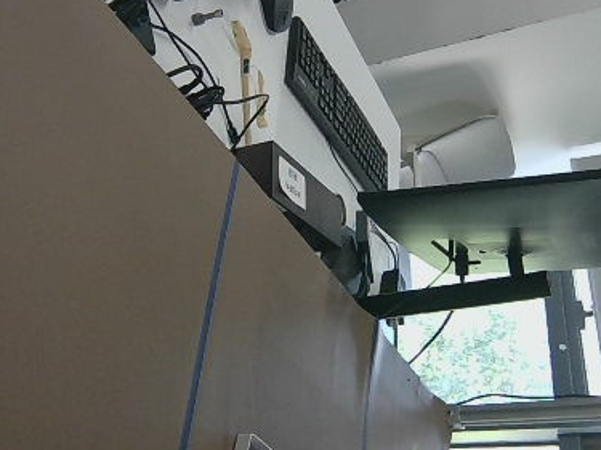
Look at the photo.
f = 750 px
**Question:** Pick the nearer of the spot at pixel [451, 218] and the spot at pixel [457, 429].
[1] the spot at pixel [457, 429]
[2] the spot at pixel [451, 218]
**Answer:** 2

**Question:** Pick the nearer of the spot at pixel [508, 261] and the spot at pixel [151, 61].
[1] the spot at pixel [151, 61]
[2] the spot at pixel [508, 261]
**Answer:** 1

**Question:** Pick the nearer of the spot at pixel [262, 120] and the spot at pixel [180, 114].
[1] the spot at pixel [180, 114]
[2] the spot at pixel [262, 120]
**Answer:** 1

**Question:** The spot at pixel [204, 285] is how far from the camera?
[1] 136.7 centimetres
[2] 273.8 centimetres
[3] 68.2 centimetres
**Answer:** 3

